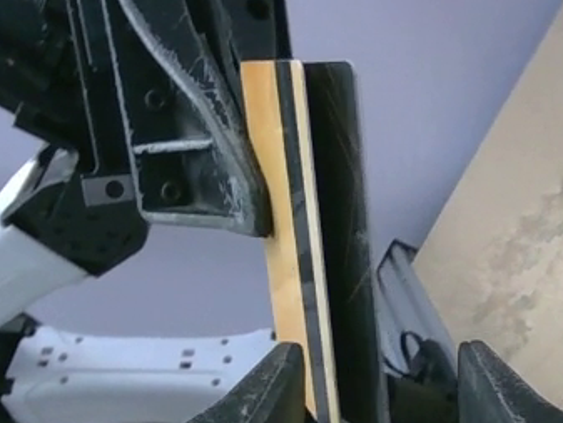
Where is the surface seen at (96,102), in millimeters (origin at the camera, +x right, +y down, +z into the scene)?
(-62, -36, 263)

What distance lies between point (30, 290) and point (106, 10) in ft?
0.77

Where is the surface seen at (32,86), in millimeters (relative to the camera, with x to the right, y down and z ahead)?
(-105, -53, 335)

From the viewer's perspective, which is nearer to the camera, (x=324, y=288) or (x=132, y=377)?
(x=324, y=288)

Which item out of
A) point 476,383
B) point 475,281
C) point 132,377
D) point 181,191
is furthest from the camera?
point 475,281

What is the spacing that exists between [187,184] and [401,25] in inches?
20.73

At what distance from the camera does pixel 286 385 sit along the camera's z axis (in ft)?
0.38

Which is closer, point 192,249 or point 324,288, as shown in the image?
point 324,288

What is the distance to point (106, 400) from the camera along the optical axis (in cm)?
51.4

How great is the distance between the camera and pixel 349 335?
16.2cm

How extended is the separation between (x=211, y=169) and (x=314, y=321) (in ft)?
0.28

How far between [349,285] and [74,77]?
0.692 ft

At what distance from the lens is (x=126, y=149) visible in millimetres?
266

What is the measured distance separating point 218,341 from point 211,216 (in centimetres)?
31.0

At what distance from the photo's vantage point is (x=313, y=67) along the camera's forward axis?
6.12 inches

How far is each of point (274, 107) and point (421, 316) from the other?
1.811 ft

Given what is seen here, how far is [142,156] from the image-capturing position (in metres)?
0.25

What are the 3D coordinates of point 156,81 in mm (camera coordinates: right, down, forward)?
(-39, -41, 247)

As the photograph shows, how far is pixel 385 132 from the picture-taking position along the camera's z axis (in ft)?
2.49

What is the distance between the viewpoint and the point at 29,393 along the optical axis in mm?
516

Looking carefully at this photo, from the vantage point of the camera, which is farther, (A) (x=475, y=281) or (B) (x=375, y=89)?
(B) (x=375, y=89)

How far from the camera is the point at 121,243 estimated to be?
384 millimetres

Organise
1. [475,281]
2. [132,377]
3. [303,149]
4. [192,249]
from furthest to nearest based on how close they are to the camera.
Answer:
[192,249] > [475,281] > [132,377] > [303,149]
